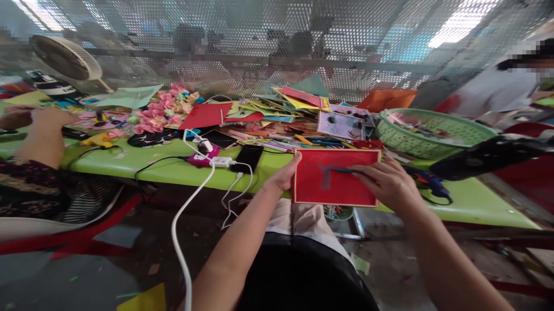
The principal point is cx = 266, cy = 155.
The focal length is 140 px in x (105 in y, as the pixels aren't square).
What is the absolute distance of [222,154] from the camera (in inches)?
18.09

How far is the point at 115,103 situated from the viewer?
26.27 inches

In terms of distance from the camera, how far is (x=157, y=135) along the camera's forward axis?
21.20 inches

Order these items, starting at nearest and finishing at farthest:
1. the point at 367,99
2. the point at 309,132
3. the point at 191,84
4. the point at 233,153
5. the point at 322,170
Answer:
the point at 322,170 → the point at 233,153 → the point at 309,132 → the point at 367,99 → the point at 191,84

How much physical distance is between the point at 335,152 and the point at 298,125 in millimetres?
278

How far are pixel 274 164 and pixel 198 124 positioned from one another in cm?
38.1

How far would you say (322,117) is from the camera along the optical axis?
1.714 feet

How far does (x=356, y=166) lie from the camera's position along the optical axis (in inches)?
11.61

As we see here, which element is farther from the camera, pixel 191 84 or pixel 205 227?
pixel 205 227

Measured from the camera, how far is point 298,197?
1.135 feet

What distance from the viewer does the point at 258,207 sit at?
0.30 metres

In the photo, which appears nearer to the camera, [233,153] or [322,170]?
[322,170]

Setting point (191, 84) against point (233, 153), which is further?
point (191, 84)

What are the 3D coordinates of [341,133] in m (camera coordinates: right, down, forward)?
(0.283, -0.108, 0.515)

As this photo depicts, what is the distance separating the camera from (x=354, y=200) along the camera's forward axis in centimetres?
33.3

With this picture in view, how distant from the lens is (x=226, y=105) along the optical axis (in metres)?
0.66

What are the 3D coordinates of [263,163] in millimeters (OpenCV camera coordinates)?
(-8, 34, 431)

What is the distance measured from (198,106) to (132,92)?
0.39 m

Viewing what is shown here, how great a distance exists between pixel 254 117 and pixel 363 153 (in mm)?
374

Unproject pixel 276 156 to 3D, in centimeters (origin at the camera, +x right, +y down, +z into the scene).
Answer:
(3.5, 0.4, 45.7)

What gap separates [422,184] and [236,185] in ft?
1.67

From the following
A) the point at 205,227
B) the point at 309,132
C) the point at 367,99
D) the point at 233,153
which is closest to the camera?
the point at 233,153

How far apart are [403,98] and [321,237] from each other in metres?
0.83
